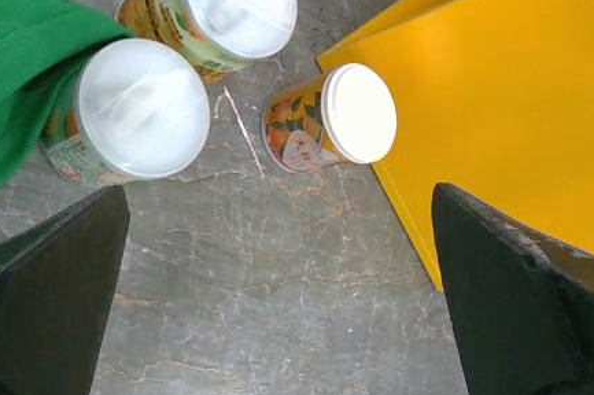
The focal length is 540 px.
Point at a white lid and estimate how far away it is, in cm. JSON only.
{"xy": [141, 98], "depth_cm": 25.2}
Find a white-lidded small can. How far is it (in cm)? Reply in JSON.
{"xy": [220, 4], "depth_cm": 27.8}
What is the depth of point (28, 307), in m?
0.093
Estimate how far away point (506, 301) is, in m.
0.097
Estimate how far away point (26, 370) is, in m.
0.092
